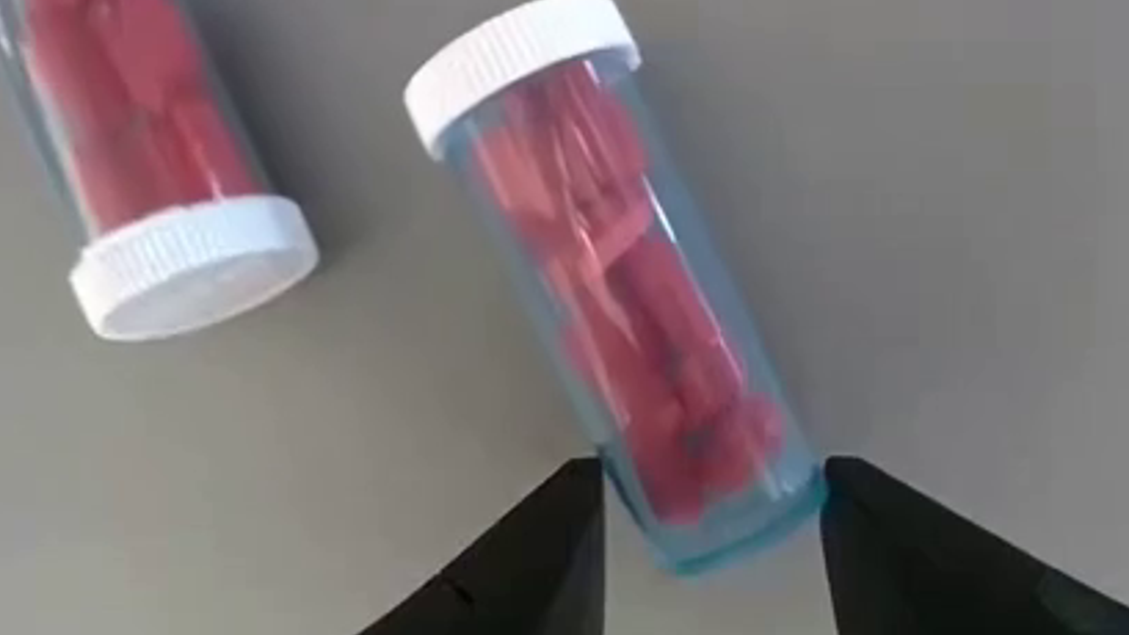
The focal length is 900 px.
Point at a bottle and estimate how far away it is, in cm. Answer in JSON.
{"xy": [528, 111], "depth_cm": 9.6}
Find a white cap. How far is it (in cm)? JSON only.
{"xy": [564, 26], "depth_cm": 9.6}
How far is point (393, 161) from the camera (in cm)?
12.0
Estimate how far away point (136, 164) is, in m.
0.105
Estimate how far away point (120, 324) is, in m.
0.104
